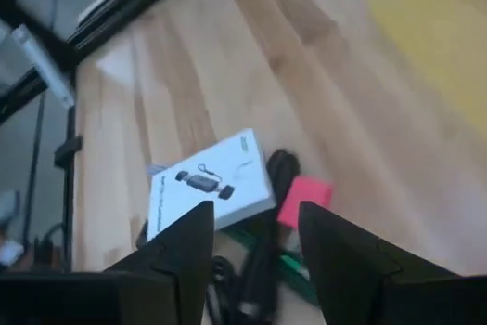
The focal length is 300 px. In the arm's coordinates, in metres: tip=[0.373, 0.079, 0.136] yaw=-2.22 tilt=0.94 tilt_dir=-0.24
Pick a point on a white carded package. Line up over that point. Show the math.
White carded package: pixel (222, 175)
Where the gripper would land: (337, 266)
Gap right in the image: about -0.080 m
Gap up in the image: about 0.075 m
Image right, in the arm's axes = (cos(yaw), sin(yaw)) = (cos(-2.22), sin(-2.22)) = (-0.605, -0.797)
Image up, in the arm's axes = (-sin(yaw), cos(yaw)) = (0.797, -0.605)
Move = gap right * image right + gap up * image up = -0.080 * (-0.605, -0.797) + 0.075 * (0.797, -0.605) = (0.108, 0.018) m
New position = tip + move = (0.373, 0.079) + (0.108, 0.018) = (0.481, 0.097) m
Distance to move = sqrt(0.108^2 + 0.018^2) = 0.109 m
Lined up already (within 0.02 m)? 0.109 >= 0.02, so no
